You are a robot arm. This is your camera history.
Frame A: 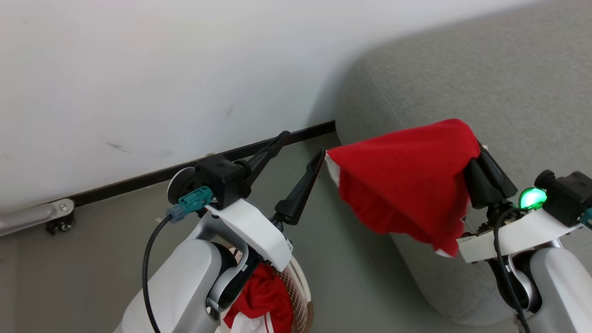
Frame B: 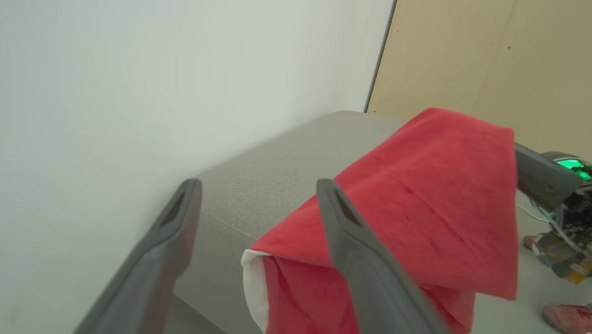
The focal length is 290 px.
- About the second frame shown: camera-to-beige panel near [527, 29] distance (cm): 130.3
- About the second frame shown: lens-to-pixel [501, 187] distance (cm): 15.9
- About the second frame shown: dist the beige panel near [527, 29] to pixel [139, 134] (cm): 162.2
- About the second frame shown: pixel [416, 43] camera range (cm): 158.4
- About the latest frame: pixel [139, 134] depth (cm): 51.9
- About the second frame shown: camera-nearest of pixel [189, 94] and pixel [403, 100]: pixel [189, 94]
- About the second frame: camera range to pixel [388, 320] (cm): 6.6
